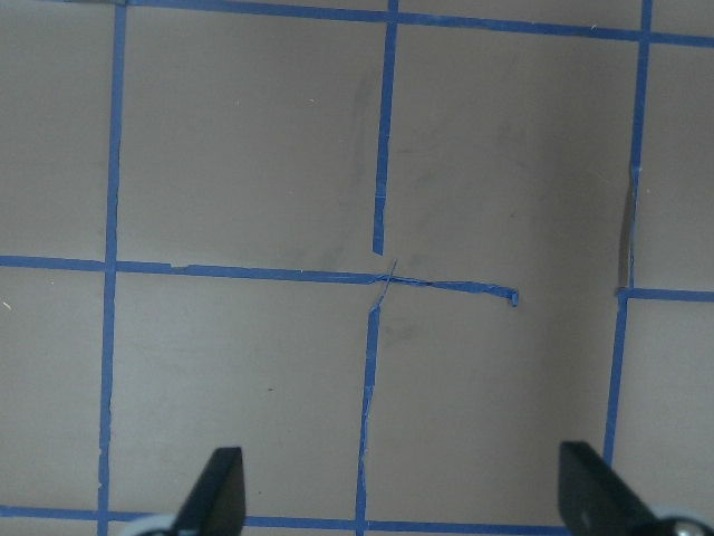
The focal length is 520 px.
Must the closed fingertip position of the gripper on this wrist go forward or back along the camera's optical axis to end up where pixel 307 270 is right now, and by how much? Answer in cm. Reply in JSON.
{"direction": "forward", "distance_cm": 31.9}

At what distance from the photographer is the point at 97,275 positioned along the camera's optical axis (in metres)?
0.472

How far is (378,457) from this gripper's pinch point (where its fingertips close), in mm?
354

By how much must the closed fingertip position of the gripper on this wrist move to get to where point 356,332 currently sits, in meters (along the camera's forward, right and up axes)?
(0.324, -0.014, 0.000)

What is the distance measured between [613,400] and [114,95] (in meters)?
0.544

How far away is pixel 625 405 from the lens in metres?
0.500

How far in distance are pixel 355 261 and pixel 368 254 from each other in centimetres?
1.4

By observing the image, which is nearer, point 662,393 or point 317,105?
point 317,105

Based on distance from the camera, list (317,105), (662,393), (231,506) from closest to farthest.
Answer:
1. (231,506)
2. (317,105)
3. (662,393)

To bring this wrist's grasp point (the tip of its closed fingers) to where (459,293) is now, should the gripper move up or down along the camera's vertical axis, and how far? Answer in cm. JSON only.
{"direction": "up", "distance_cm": 3.6}

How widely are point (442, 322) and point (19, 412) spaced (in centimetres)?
40.1

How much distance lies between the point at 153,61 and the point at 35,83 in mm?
106

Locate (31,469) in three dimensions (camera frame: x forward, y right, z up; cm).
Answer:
(48.1, -30.5, -18.6)

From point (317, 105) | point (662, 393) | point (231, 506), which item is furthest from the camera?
point (662, 393)

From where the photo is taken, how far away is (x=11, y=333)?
18.58 inches

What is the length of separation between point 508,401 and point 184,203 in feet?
1.163

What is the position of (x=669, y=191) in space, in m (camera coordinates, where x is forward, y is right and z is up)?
(0.487, 0.293, 0.074)

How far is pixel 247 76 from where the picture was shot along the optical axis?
1.527 feet

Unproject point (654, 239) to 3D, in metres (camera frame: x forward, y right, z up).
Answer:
(0.490, 0.280, 0.029)

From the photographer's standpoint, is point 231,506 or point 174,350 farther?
point 174,350

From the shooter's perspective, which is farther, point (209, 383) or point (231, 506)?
point (209, 383)

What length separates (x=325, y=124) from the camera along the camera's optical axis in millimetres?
471

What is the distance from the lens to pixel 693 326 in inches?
19.55

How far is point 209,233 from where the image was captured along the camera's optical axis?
47.3 centimetres

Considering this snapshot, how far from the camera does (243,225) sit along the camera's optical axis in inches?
18.67

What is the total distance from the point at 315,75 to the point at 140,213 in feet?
0.663

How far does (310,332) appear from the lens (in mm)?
483
